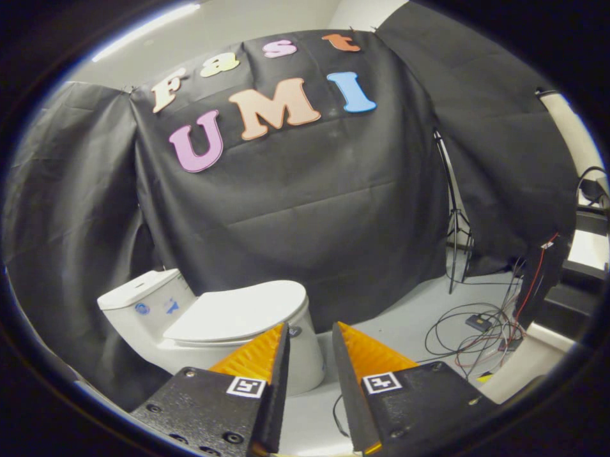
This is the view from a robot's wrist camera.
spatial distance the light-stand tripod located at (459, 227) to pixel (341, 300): 783 mm
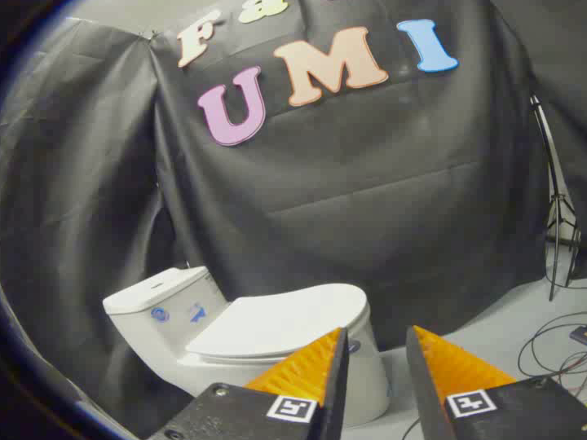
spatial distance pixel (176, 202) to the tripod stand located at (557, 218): 1463 mm
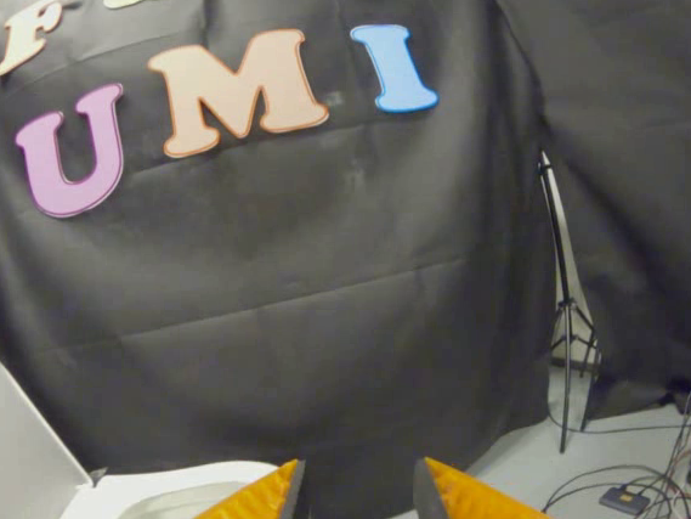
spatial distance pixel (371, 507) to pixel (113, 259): 865 mm
